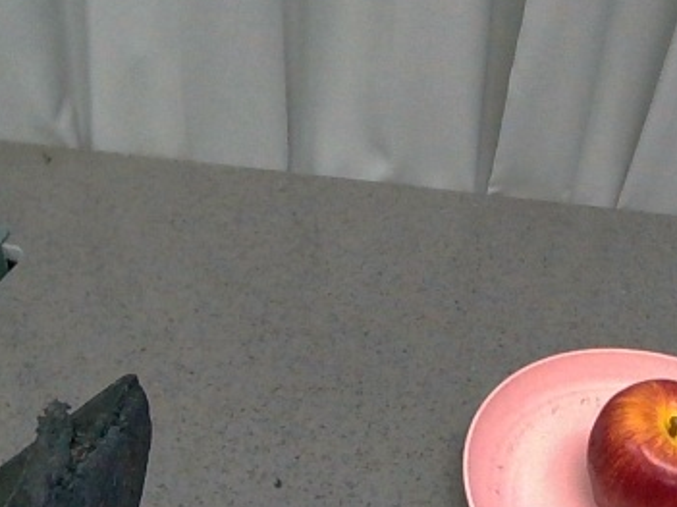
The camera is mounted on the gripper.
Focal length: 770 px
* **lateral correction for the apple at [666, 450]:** Right
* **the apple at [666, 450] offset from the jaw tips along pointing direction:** 21.0 centimetres
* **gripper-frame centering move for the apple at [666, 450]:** 12.9 centimetres right / 20.9 centimetres down
